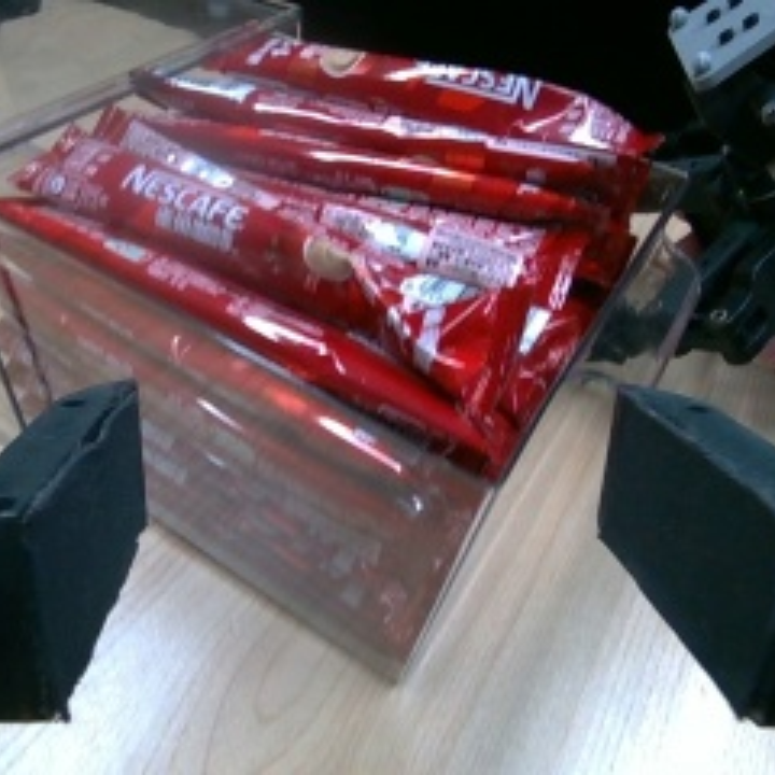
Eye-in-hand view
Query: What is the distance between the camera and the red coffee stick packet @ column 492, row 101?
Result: It's about 0.204 metres away.
